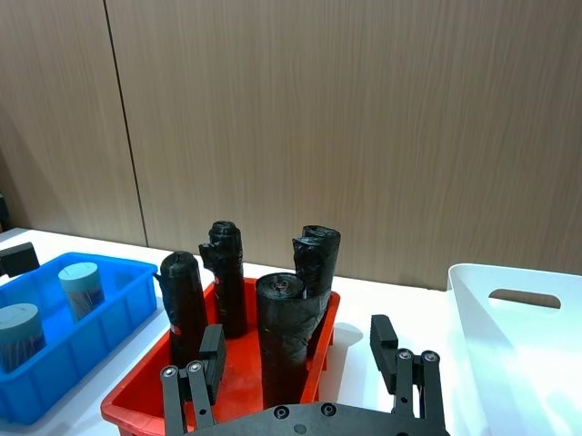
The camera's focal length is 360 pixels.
Input: Compute the depth of the blue box located at x=110, y=328 in camera coordinates.
Output: About 46.1 cm
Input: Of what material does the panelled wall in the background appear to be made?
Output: Wood or wood veneer
Input: which of the surface at x=125, y=289 and the surface at x=294, y=402 does the camera see from farther away
Output: The surface at x=125, y=289
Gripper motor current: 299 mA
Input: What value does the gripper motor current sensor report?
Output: 299 mA
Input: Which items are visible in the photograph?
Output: Blue bin, red bin, white tray, black-wrapped objects, lidded containers, gripper
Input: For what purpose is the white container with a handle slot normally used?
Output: Holding or carrying items
